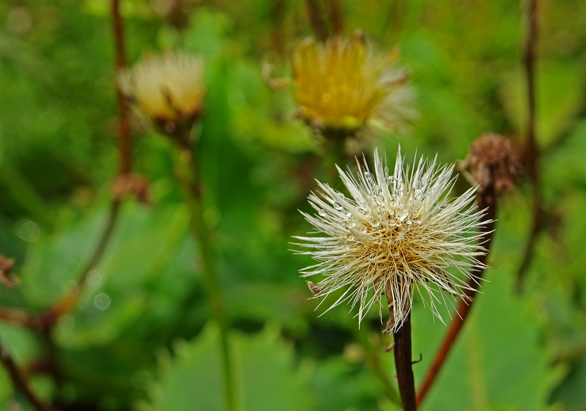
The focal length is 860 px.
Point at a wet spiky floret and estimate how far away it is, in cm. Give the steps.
Position in the image: (394, 237)
Opposite edges: (303, 253), (482, 223)
Apparent size = sqrt((482 - 303)**2 + (253 - 223)**2) = 181 px
Physical size ~ 3.0 cm
Depth = focal length * physical size / apparent size = 860 * 3.0 / 181 = 14.3 cm
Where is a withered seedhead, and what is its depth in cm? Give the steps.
Position in the image: (491, 163)
Opposite edges: (470, 144), (514, 183)
Apparent size = sqrt((514 - 470)**2 + (183 - 144)**2) = 59 px
Physical size ~ 1.1 cm
Depth = focal length * physical size / apparent size = 860 * 1.1 / 59 = 16.0 cm
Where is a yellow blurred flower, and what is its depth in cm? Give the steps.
Position in the image: (349, 85)
Opposite edges: (293, 69), (414, 110)
Apparent size = sqrt((414 - 293)**2 + (110 - 69)**2) = 128 px
Physical size ~ 3.0 cm
Depth = focal length * physical size / apparent size = 860 * 3.0 / 128 = 20.2 cm
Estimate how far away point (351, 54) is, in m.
0.205
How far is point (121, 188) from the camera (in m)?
0.248
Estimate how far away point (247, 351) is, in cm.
26.5
